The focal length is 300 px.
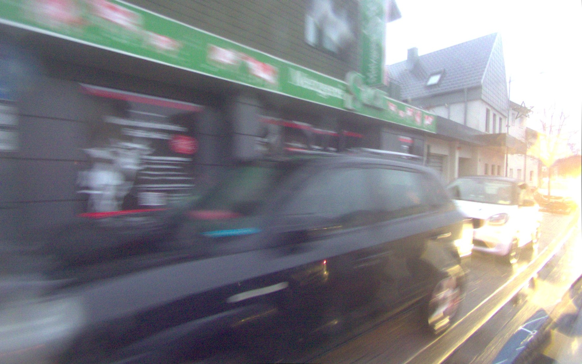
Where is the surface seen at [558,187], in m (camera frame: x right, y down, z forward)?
(14.85, 0.50, 16.47)

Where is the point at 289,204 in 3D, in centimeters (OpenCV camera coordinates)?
(3, 27, 325)

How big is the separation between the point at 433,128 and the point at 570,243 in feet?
16.1

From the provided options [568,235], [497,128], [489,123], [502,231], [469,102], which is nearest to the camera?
[502,231]

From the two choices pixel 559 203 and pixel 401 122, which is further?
pixel 559 203

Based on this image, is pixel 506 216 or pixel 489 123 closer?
pixel 506 216

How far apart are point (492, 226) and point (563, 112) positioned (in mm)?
14221

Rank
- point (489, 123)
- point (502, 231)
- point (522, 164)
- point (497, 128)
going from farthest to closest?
point (522, 164)
point (497, 128)
point (489, 123)
point (502, 231)

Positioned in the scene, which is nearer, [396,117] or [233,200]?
[233,200]

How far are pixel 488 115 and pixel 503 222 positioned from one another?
14.2m

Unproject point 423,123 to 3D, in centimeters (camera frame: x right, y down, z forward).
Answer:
(459, -180, 1016)

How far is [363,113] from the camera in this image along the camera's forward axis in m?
7.79

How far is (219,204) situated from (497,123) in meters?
21.4

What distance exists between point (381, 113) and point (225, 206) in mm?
6540

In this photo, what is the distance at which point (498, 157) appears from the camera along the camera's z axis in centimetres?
1886

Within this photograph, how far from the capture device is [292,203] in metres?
3.20

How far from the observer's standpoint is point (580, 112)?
13804 mm

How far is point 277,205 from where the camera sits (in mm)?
3335

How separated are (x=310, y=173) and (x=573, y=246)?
27.7 feet

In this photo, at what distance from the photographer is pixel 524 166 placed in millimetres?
30829

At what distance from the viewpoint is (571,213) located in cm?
1343

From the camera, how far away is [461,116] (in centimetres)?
1677

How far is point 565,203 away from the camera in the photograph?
46.3 ft
